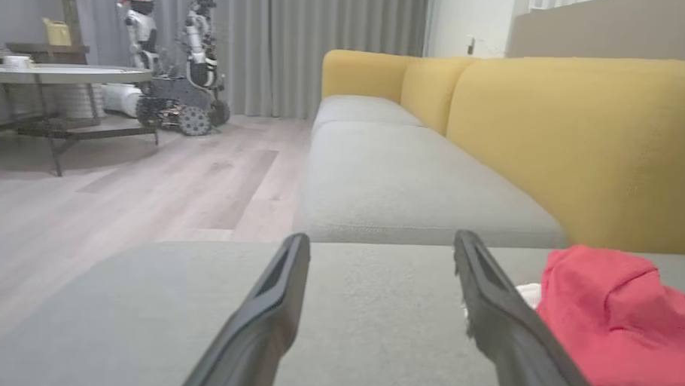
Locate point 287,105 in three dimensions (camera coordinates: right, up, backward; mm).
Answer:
(-534, 858, -3742)

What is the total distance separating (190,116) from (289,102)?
1.194m

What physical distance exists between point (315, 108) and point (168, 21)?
4.852ft

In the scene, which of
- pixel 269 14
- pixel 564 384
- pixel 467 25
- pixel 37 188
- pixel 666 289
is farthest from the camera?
pixel 269 14

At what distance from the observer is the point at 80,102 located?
289.0cm

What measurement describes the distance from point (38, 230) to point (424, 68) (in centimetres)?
191.9

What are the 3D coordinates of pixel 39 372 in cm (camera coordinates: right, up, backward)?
(-24.2, -14.3, -30.0)

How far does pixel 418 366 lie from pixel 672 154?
0.636 m

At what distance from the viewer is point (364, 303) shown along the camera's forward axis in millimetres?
375

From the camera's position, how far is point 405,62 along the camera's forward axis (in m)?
2.770

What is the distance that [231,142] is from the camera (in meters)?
2.619

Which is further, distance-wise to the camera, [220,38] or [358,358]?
[220,38]

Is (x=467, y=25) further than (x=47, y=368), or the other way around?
(x=467, y=25)

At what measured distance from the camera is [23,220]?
4.461 feet

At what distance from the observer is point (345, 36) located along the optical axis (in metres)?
3.548

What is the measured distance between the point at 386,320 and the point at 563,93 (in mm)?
782

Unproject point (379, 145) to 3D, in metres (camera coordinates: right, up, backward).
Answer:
(0.118, 0.147, -1.160)

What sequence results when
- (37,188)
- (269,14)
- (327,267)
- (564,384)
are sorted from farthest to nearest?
1. (269,14)
2. (37,188)
3. (327,267)
4. (564,384)

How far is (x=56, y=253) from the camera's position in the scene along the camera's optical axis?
1.171m

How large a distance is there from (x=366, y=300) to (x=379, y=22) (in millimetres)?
3579

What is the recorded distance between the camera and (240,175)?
77.21 inches

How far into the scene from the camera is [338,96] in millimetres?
2673
